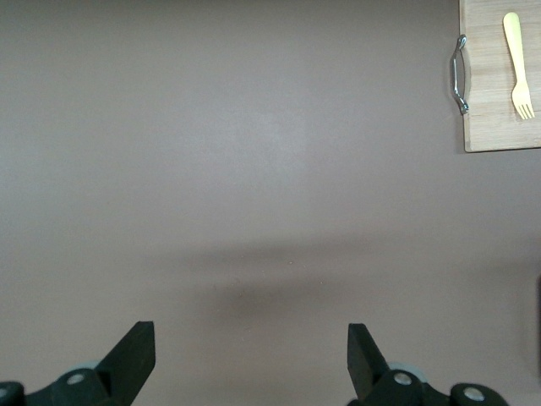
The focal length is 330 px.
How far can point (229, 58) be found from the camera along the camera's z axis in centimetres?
50.6

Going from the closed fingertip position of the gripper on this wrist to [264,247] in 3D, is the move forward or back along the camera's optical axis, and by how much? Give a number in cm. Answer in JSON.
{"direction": "forward", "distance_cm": 35.9}

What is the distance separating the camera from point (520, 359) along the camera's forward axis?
537 millimetres

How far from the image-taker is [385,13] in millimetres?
504

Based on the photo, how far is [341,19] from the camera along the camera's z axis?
50.4 centimetres

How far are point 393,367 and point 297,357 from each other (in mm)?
158

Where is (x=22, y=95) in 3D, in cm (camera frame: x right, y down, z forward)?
(-39.1, -17.4, 50.7)

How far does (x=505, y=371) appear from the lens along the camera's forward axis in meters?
0.54

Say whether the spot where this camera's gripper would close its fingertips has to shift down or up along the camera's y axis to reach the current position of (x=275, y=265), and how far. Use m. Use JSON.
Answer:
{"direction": "down", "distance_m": 0.031}

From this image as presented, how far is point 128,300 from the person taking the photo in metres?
0.53

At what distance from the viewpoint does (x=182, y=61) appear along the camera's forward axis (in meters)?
0.51

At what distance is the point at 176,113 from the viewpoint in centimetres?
51.1

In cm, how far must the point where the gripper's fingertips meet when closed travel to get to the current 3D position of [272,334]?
39.6

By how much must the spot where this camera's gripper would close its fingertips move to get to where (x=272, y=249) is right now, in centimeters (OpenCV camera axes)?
(0.9, 0.7, 36.0)

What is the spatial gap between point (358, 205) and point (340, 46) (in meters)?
0.25

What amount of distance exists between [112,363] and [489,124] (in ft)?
1.94

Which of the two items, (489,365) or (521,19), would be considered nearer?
(521,19)

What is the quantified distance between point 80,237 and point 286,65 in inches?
16.70

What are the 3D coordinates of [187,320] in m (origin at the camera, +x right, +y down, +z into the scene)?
(-0.139, 0.185, 0.529)

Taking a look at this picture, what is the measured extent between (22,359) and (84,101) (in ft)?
1.41

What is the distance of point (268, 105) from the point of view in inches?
20.11

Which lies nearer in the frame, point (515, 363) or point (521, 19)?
point (521, 19)

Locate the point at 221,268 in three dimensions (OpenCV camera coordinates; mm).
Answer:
(-83, 99, 525)

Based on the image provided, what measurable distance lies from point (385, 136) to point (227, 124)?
24.9 cm
